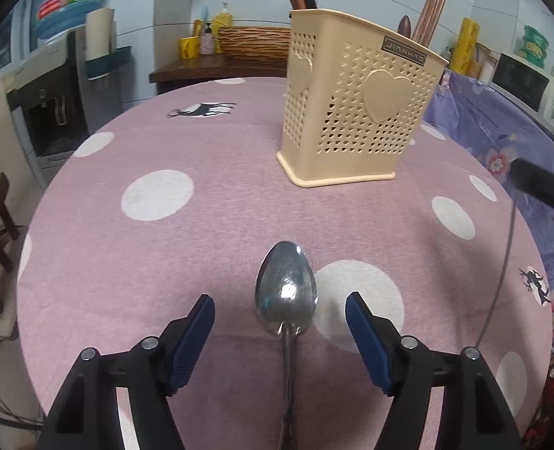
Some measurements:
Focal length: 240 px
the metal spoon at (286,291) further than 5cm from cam Yes
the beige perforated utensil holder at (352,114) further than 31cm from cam No
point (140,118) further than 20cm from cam Yes
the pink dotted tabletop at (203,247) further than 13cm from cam Yes
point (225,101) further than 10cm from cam Yes
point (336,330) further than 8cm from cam Yes
